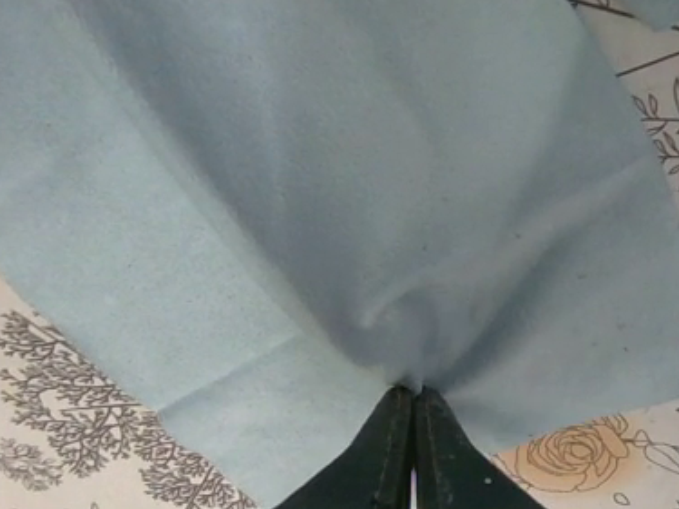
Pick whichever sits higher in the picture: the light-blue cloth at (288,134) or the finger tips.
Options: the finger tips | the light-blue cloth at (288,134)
the light-blue cloth at (288,134)

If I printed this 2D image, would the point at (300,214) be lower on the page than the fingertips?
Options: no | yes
no

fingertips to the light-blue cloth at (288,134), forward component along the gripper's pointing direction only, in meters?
0.022 meters.

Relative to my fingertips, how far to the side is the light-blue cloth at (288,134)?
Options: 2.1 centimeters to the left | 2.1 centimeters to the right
2.1 centimeters to the left

